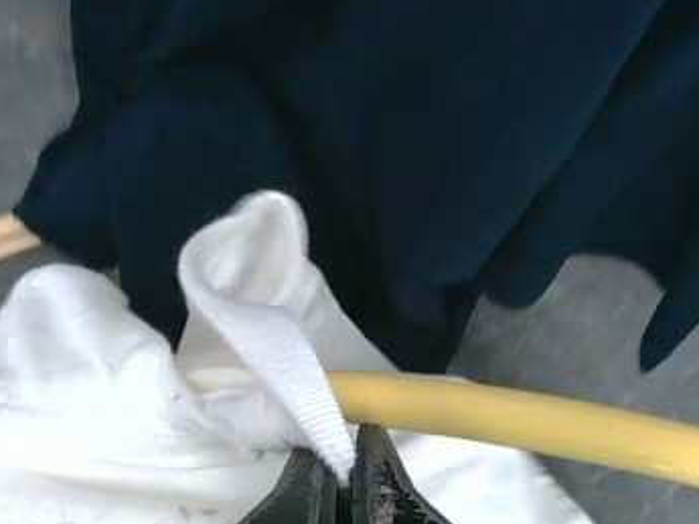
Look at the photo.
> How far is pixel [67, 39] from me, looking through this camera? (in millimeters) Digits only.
653
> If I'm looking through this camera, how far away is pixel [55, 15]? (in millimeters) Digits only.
660
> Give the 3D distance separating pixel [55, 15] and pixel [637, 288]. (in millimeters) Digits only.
515
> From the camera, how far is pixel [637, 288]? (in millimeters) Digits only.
619
